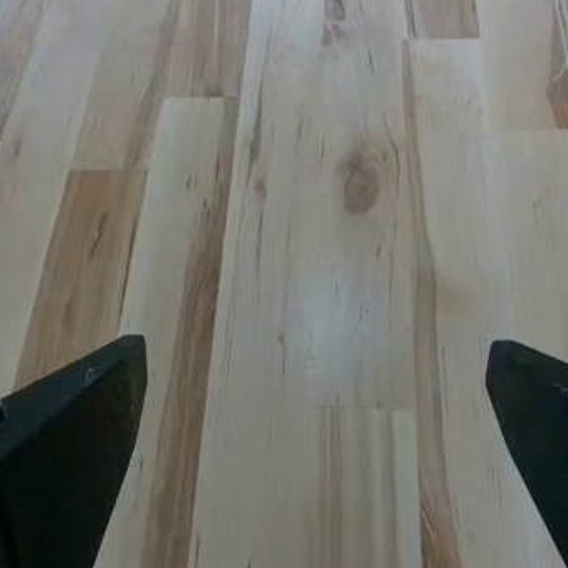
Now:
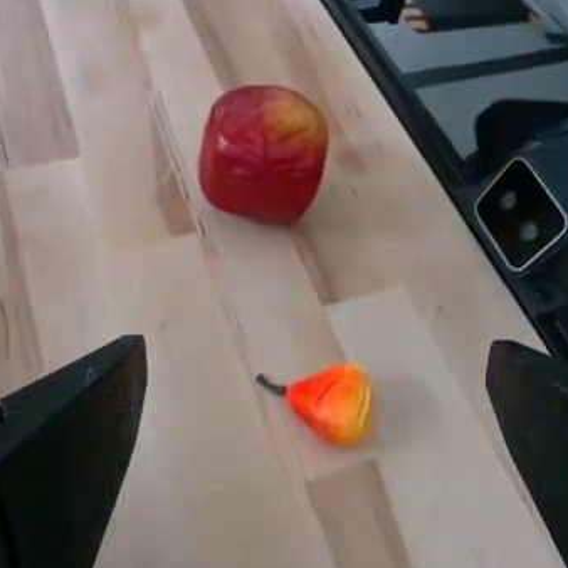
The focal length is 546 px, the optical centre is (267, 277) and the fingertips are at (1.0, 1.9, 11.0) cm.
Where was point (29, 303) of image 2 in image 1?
[418, 153]
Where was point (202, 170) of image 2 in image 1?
out of view
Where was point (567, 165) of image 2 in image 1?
out of view
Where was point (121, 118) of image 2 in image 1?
[523, 10]
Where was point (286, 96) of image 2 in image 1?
out of view
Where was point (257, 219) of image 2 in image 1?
out of view
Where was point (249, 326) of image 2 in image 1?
out of view
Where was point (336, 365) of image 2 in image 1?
out of view
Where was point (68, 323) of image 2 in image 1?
[448, 178]
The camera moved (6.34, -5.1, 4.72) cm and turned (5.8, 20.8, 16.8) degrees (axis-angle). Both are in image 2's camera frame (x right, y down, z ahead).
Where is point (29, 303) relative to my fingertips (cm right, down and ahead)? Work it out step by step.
Same point in image 1: (418, 153)
Lens distortion: small
Corrected for the turn = (418, 153) rotated by (-5.8, -20.8, -16.8) degrees = (185, 204)
Shift in x = 185 - 29 = 156 px
Pixels from centre = 185 - 267 = -82 px
Depth = (focal length * move right - pixels from centre * move ahead) / shift = (546 * 6.34 - (-82) * 4.72) / 156 = (3461.64 - (-387.04)) / 156 = 3848.68 / 156 = 24.7 cm
Right of the camera = (x - centre x) * depth / focal length = (29 - 267) * 24.7 / 546 = -10.8 cm
Down from the camera = (y - centre y) * depth / focal length = (303 - 277) * 24.7 / 546 = 1.2 cm
From the fingertips = (right, down, depth) - fingertips = (-10.8, 1.2, 24.7) - (1.0, 1.9, 11.0) = (-11.8, -0.7, 13.7) cm
Would closing now pinch that exact spot? no
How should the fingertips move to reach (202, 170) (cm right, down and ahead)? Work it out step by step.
Same point in image 1: out of view, so can't triangulate
Estimated depth ≈ 25.5 cm
Right of the camera = (x - centre x) * depth / focal length = (202 - 267) * 25.5 / 546 = -3.0 cm
Down from the camera = (y - centre y) * depth / focal length = (170 - 277) * 25.5 / 546 = -5.0 cm
From the fingertips = (right, down, depth) - fingertips = (-3.0, -5.0, 25.5) - (1.0, 1.9, 11.0) = (-4.0, -6.9, 14.5) cm
Would closing now pinch that exact spot? no
